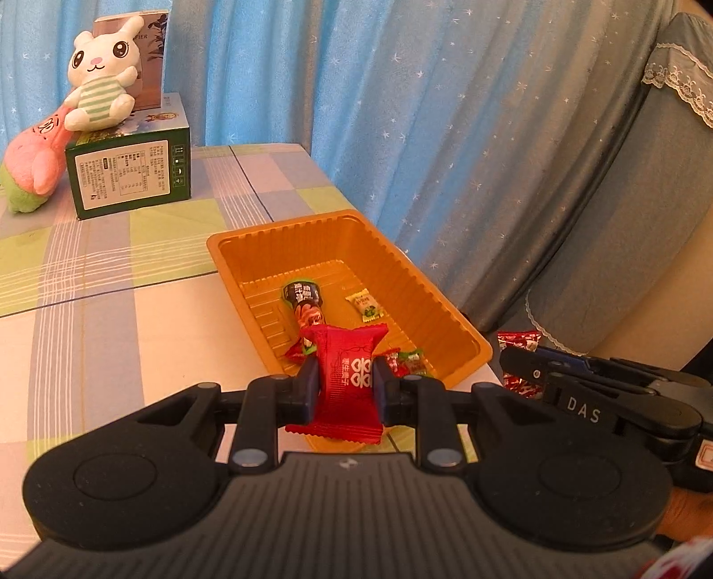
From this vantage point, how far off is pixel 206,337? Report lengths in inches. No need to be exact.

13 inches.

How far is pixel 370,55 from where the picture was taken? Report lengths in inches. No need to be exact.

27 inches.

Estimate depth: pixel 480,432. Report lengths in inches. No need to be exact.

3 inches.

